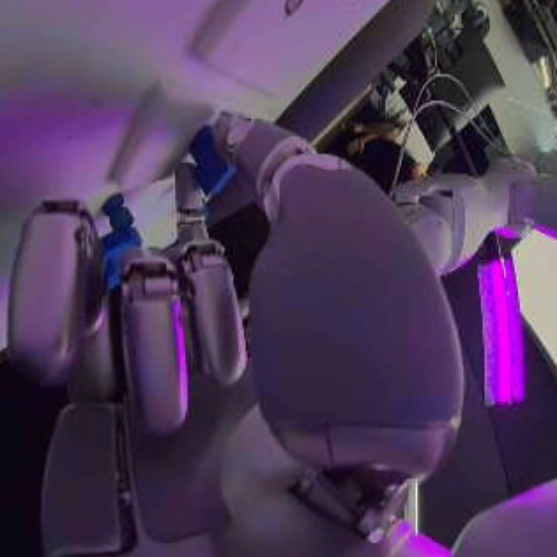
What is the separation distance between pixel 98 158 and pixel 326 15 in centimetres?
13.8

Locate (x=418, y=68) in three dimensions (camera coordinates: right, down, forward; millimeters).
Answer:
(470, -501, 571)

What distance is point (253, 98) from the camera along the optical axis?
0.139 m

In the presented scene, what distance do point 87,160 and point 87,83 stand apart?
3.4 centimetres

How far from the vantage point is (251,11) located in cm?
6.7

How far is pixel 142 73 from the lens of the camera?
0.062m

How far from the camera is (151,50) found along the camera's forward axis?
0.186 ft

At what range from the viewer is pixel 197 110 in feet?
0.346

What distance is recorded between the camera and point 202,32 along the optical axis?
6.6cm

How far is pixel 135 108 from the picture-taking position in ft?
0.241

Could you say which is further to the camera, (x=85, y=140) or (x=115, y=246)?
(x=115, y=246)

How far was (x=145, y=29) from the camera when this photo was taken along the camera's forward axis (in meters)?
0.048

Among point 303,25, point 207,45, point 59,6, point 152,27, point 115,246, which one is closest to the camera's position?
point 59,6

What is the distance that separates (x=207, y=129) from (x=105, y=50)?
0.073 metres

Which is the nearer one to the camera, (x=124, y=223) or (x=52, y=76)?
(x=52, y=76)

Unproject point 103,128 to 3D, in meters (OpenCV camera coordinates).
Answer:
(-0.067, -0.045, 0.068)

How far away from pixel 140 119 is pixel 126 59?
0.097ft

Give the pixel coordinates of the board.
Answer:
(39, 13)
